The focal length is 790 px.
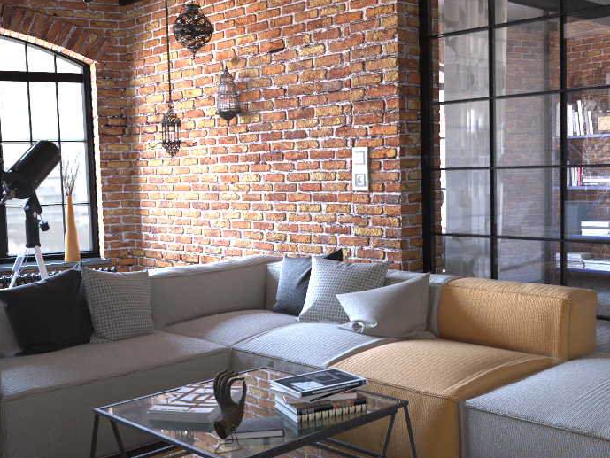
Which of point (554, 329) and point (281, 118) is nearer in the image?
point (554, 329)

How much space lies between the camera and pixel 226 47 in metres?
5.53

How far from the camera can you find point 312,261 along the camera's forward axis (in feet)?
14.4

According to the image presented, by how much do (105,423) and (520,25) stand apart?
2789mm

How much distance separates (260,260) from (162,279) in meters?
0.73

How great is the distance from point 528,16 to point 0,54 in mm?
41574

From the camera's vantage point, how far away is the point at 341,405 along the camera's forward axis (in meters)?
2.54

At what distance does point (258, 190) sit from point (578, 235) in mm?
2289

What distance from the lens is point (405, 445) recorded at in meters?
2.98

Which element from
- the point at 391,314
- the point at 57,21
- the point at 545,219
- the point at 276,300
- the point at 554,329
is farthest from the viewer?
the point at 57,21

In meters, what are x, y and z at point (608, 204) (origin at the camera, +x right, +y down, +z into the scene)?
(1.47, -0.12, 3.73)

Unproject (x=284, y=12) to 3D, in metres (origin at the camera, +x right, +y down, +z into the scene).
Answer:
(-0.13, -1.38, 5.05)

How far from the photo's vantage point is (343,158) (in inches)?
188

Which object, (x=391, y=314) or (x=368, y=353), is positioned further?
(x=391, y=314)

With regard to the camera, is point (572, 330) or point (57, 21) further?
point (57, 21)

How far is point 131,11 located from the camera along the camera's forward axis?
641 cm

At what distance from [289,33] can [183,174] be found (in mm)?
1546

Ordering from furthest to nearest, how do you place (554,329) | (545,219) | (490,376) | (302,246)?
1. (302,246)
2. (545,219)
3. (554,329)
4. (490,376)

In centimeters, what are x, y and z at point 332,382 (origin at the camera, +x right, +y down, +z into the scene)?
(9, 51, 259)

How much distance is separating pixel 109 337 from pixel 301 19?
2340 millimetres

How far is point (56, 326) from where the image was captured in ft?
12.2

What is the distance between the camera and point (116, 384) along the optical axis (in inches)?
134

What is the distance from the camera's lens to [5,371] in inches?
133
